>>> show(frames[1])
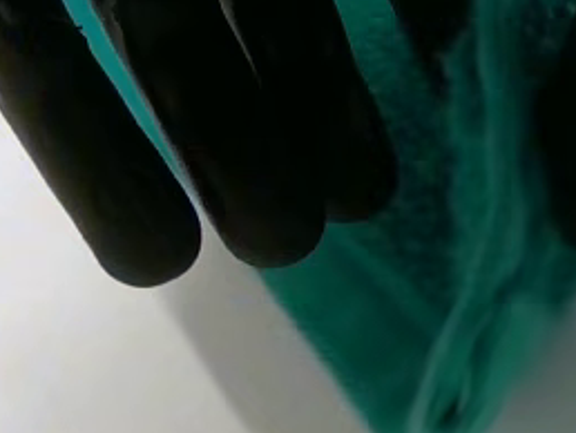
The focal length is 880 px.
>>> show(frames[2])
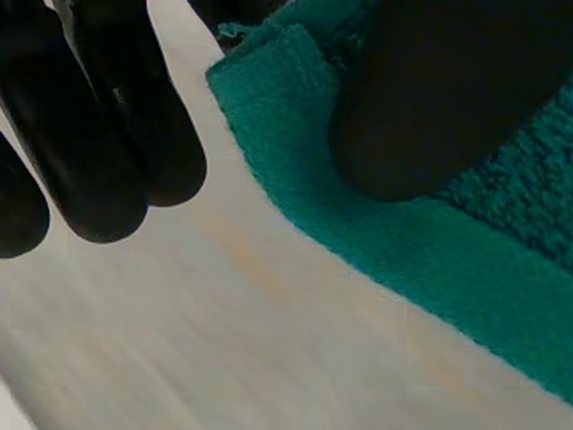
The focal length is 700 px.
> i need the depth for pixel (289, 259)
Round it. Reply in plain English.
0.52 m from the camera.
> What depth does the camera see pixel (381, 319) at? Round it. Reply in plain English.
I'd say 0.50 m.
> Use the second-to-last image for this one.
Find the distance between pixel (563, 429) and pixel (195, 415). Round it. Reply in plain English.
0.06 m
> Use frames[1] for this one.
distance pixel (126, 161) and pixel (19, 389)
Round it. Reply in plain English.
approx 0.08 m
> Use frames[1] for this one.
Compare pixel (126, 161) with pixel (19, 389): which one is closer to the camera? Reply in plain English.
It looks like pixel (126, 161) is nearer.
